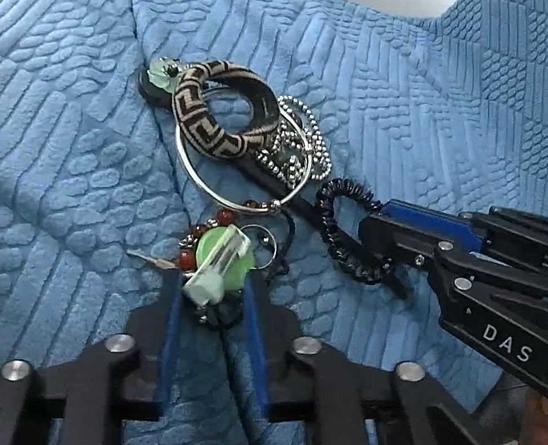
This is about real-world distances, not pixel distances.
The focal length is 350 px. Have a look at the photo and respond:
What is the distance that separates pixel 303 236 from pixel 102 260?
0.088 metres

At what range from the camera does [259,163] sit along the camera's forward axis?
15.2cm

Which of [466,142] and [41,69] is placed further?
[466,142]

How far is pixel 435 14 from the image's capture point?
416mm

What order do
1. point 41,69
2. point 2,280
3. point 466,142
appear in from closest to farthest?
point 2,280, point 41,69, point 466,142

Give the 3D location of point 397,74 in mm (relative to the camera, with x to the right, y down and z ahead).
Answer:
(112, -123, 265)

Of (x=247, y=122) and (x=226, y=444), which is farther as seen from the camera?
(x=247, y=122)

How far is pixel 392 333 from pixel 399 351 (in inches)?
0.43

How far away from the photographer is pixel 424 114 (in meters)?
0.259

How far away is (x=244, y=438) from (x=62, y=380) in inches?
3.30

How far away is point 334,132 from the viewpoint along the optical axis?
0.189 metres

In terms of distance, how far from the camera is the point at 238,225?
5.67 inches

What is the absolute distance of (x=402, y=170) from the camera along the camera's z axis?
0.217 metres

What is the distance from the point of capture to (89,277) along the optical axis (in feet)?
0.370

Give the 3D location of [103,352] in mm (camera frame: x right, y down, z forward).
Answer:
(-38, 31, 68)

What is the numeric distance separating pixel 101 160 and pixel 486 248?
0.188 m

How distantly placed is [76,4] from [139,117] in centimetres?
9.4

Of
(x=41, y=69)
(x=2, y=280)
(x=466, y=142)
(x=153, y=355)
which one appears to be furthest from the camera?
(x=466, y=142)

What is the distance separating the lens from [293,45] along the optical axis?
20.8 centimetres

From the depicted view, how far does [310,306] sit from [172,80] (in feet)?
0.387

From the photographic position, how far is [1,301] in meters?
0.095

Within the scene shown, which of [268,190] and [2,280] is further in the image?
[268,190]

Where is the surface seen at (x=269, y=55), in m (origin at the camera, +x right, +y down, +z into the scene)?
(0.000, -0.101, 0.193)
